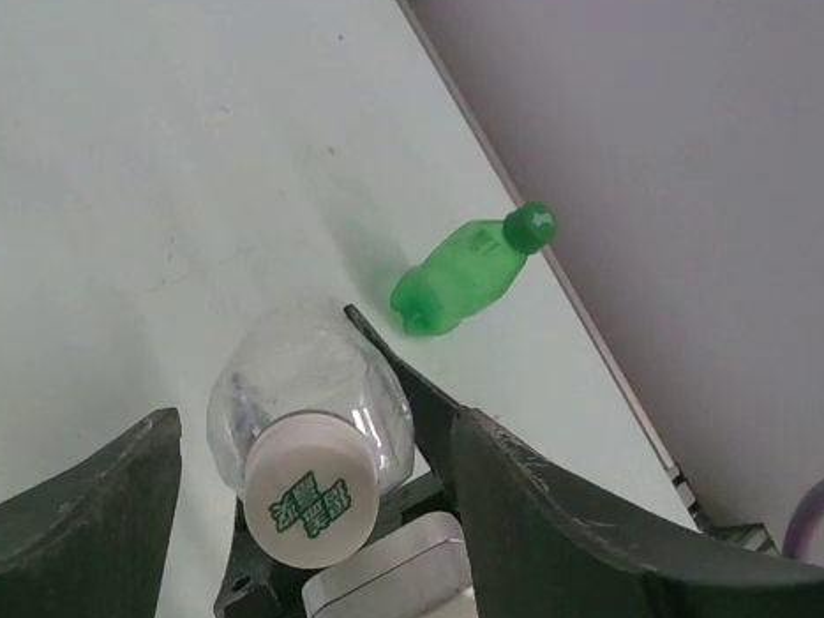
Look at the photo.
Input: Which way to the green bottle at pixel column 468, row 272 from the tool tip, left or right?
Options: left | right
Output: right
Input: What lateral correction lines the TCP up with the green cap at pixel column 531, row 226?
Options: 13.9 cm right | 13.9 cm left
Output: 13.9 cm right
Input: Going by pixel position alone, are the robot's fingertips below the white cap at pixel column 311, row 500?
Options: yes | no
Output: no
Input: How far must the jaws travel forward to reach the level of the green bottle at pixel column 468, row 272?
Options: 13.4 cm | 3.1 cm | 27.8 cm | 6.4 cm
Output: 27.8 cm
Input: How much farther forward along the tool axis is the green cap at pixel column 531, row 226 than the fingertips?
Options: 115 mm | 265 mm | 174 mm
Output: 265 mm
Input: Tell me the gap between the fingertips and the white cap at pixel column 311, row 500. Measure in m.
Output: 0.017 m
